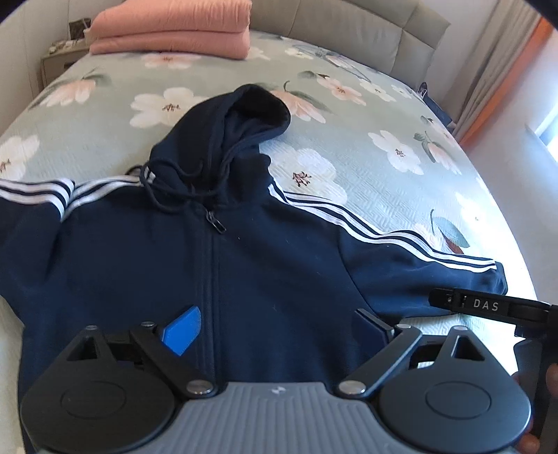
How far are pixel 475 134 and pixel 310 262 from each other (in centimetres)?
190.7

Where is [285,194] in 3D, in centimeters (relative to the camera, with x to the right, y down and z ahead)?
(1.1, -8.7, 42.3)

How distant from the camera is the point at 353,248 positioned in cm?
38.6

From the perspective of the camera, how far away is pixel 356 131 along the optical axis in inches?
25.07

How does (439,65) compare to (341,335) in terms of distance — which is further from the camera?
(439,65)

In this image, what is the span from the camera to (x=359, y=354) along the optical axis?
296mm

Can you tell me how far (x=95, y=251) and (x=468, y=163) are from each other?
52.30 inches

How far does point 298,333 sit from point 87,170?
0.410m

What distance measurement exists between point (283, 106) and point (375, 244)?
0.334m

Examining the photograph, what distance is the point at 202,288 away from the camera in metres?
0.294

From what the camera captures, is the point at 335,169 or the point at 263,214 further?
the point at 335,169

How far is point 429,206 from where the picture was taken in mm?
562

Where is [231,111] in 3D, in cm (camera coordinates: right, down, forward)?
(-9.3, -26.9, 46.5)

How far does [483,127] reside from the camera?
128.7 centimetres

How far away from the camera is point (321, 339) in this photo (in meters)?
0.299

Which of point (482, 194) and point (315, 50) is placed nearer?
point (482, 194)

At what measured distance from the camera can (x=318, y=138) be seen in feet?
1.813
